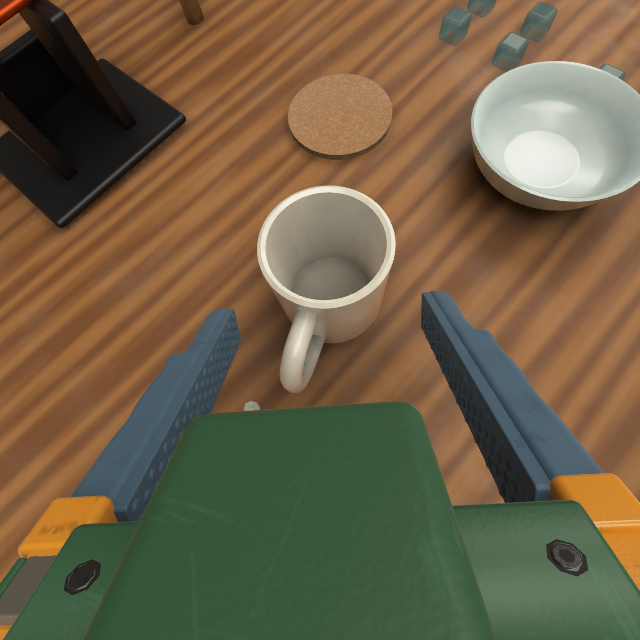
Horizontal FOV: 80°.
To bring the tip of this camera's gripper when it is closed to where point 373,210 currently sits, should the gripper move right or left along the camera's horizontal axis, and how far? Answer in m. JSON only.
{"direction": "right", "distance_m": 0.022}

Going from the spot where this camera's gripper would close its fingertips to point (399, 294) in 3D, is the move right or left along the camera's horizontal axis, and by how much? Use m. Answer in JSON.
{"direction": "right", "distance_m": 0.048}

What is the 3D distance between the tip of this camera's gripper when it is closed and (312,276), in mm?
86

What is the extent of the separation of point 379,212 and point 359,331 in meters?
0.073

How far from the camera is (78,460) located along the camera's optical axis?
0.230m

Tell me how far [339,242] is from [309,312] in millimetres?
72

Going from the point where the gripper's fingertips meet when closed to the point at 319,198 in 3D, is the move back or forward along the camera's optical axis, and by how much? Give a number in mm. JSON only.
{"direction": "forward", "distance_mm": 27}

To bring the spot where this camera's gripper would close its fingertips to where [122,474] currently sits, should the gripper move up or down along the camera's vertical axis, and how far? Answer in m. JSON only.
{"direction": "down", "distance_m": 0.036}

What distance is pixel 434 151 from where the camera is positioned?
0.281 meters

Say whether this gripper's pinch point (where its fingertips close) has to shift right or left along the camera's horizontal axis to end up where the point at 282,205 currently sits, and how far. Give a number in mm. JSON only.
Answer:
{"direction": "left", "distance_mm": 22}

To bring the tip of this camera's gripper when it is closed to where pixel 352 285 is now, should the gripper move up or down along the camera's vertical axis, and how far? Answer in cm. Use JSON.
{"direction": "up", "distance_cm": 2.1}

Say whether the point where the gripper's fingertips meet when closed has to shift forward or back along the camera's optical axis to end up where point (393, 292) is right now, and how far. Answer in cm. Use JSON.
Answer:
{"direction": "forward", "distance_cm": 8.0}

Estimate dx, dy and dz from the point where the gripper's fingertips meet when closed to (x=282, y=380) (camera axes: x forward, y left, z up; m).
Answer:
(0.014, 0.021, -0.030)

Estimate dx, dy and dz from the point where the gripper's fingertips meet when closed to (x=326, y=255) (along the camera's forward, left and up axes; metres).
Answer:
(0.082, -0.001, 0.041)

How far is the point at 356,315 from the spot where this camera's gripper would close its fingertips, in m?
0.028

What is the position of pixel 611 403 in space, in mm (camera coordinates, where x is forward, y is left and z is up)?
(217, -166, -47)

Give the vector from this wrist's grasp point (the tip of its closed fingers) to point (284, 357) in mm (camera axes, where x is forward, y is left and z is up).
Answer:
(8, 20, -18)

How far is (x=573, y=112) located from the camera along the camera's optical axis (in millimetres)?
267

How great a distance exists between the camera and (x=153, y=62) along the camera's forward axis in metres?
0.334

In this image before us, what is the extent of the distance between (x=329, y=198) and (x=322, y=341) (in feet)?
0.261
